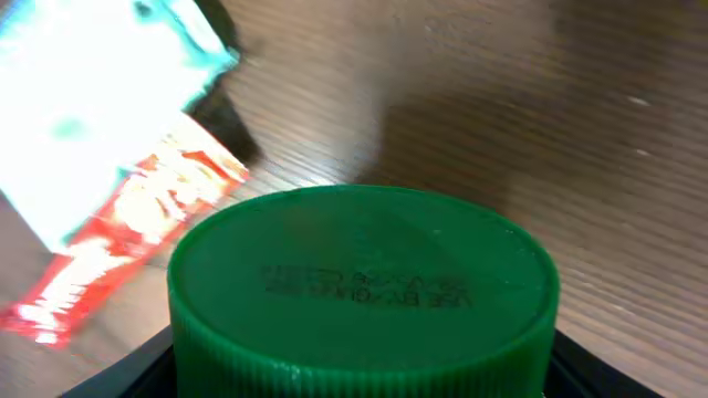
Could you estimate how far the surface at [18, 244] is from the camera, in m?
I'd say 0.194m.
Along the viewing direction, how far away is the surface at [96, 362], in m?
That's 0.195m.
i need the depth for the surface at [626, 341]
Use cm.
I'd say 13.6cm.
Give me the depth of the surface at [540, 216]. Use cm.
I'd say 13.7cm.
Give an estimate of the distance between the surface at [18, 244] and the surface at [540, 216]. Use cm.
roughly 26.1cm
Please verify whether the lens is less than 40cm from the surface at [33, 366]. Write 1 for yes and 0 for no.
1
